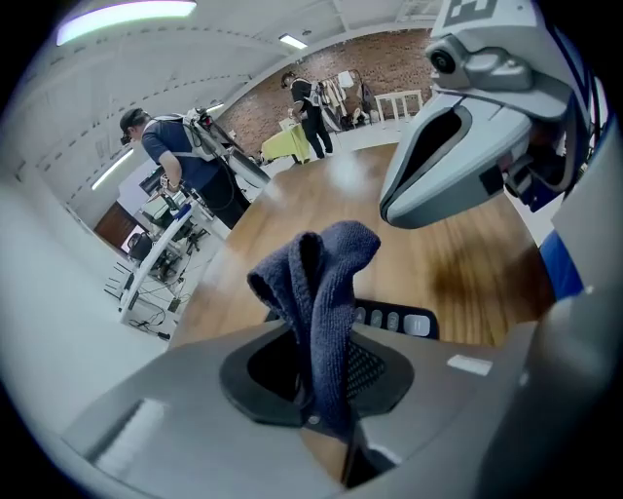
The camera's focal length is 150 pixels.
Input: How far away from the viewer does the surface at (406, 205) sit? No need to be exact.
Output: About 79 mm
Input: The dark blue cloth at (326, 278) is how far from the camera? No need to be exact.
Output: About 93 mm
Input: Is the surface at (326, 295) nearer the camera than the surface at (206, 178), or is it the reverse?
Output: The surface at (326, 295)
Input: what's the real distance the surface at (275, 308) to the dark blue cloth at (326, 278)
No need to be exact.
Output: About 37 mm
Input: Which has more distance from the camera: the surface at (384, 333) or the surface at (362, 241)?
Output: The surface at (362, 241)
